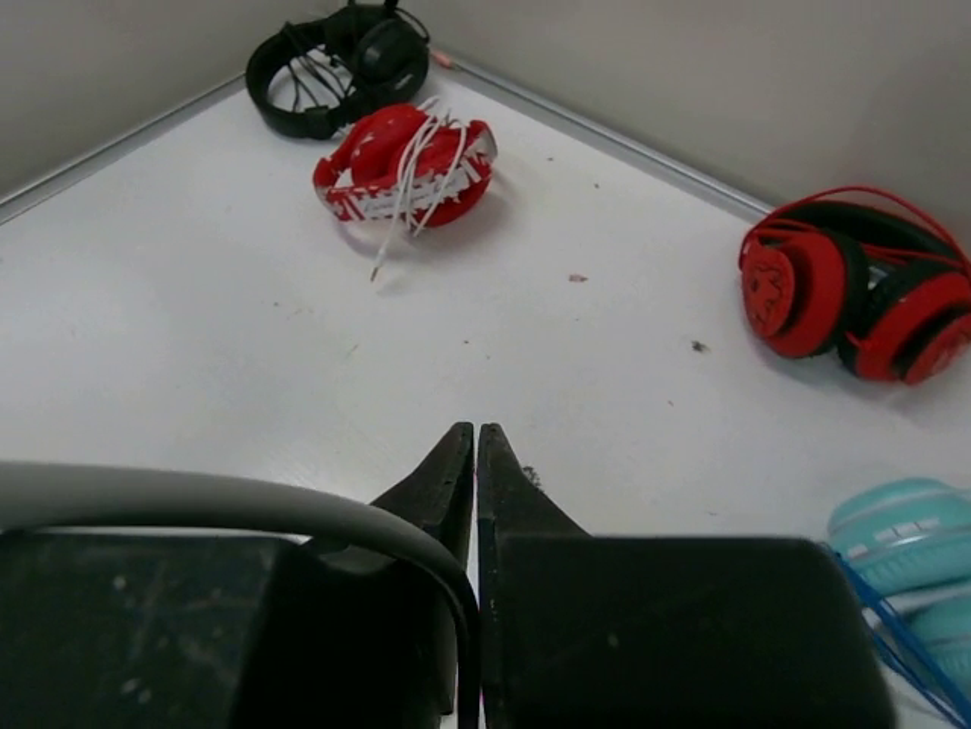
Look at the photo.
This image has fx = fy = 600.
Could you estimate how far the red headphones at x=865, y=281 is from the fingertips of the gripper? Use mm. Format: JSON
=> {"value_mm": 341}
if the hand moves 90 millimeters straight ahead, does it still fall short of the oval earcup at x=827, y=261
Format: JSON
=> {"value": true}
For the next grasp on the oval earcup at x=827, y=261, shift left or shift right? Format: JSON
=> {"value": "right"}
